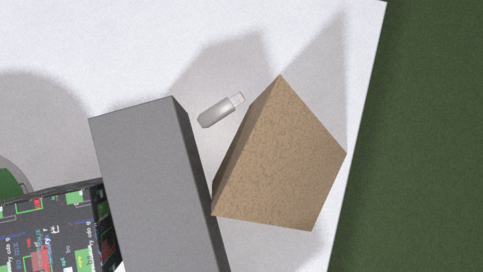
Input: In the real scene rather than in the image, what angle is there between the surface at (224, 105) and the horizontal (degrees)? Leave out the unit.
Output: 1
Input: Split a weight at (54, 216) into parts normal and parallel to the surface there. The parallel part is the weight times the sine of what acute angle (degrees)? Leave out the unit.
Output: 0
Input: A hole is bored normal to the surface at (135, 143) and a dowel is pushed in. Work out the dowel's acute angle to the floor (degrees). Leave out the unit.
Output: 90
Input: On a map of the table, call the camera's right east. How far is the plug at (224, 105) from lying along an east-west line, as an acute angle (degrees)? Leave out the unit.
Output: 33
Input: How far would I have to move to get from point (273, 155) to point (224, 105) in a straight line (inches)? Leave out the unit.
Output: 6
